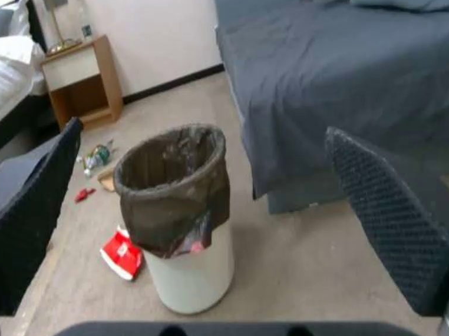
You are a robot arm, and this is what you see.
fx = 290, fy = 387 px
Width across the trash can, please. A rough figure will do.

~211mm

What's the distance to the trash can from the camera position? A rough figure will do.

~531mm

